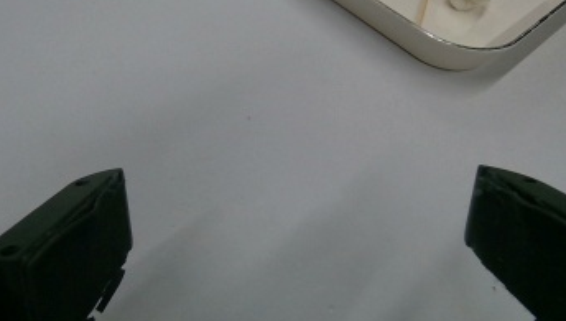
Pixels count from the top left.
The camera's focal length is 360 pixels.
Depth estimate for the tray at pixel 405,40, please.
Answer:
About 174 millimetres
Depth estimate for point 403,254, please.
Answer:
About 125 millimetres
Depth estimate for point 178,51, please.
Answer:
About 167 millimetres
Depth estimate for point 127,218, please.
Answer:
About 83 millimetres
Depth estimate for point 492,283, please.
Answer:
About 123 millimetres
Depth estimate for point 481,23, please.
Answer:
About 199 millimetres
